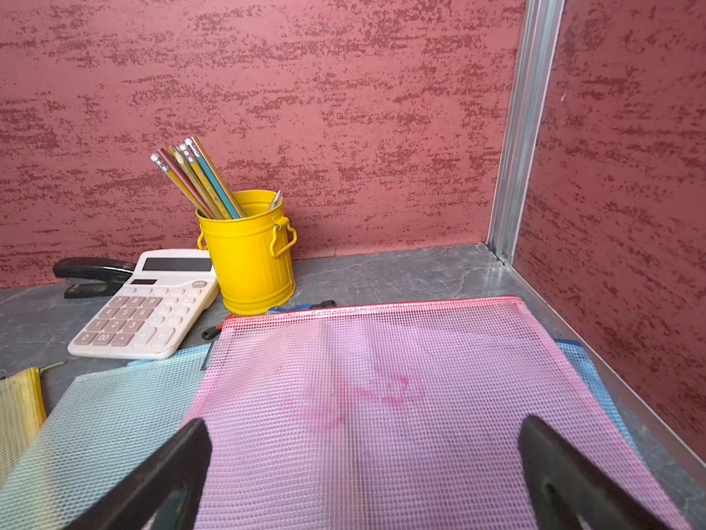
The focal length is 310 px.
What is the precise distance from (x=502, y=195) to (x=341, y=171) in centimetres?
25.4

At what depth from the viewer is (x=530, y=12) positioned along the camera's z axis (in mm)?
382

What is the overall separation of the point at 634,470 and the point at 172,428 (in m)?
0.351

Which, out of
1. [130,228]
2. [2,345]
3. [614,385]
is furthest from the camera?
[130,228]

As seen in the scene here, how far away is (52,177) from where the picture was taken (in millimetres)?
425

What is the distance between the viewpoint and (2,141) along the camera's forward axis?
0.401 metres

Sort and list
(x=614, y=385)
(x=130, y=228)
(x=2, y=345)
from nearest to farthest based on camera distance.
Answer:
(x=614, y=385), (x=2, y=345), (x=130, y=228)

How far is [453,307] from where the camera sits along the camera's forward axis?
36.0 cm

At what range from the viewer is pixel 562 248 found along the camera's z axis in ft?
1.250

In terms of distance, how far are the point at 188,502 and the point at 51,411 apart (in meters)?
0.313

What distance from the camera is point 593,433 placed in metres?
0.233

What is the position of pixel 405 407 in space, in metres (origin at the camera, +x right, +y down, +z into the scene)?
(0.045, 0.112, 0.261)

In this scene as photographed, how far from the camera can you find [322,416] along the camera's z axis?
26.0 centimetres

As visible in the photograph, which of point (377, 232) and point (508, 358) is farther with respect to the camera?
point (377, 232)

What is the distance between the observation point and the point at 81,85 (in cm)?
38.2

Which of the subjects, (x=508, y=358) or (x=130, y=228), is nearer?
(x=508, y=358)

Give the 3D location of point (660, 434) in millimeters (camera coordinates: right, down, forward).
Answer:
(242, 124, 237)

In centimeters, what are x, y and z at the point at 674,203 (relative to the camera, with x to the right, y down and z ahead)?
(27.1, -4.8, 25.2)

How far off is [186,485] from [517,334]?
0.330m

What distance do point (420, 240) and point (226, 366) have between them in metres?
0.340

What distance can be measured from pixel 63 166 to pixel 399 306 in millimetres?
469

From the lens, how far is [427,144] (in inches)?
17.76

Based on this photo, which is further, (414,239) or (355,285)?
(414,239)
